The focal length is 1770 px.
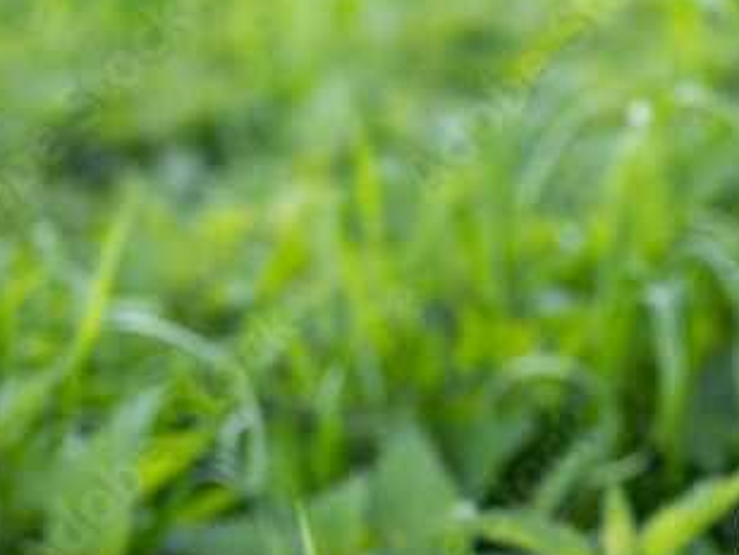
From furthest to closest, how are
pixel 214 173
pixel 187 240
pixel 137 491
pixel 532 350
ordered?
1. pixel 214 173
2. pixel 187 240
3. pixel 532 350
4. pixel 137 491

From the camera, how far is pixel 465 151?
2577 millimetres

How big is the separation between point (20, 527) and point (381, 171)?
98 cm

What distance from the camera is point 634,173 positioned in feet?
7.45

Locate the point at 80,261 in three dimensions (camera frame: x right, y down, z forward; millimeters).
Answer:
(-434, -21, 2835)

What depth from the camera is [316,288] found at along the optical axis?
7.62 feet

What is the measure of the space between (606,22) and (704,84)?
0.90 meters

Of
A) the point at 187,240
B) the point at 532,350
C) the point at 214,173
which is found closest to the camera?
the point at 532,350

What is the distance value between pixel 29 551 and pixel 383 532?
1.12ft

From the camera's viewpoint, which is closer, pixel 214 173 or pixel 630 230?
pixel 630 230

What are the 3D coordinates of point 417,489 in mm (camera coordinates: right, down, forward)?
(48, 215, 1813)

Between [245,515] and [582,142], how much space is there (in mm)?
1160

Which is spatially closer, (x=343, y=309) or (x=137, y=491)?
(x=137, y=491)

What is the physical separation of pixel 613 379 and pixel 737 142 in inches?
23.5

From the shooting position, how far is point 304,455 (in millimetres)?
2056

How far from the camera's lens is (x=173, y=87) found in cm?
357

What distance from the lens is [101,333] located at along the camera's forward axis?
7.51ft

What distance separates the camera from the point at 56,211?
3124 millimetres

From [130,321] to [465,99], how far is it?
1425 mm

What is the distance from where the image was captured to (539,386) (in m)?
2.12

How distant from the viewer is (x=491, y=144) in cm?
240

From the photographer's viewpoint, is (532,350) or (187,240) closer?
(532,350)

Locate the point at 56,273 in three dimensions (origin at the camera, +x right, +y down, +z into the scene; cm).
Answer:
(-40, 0, 245)
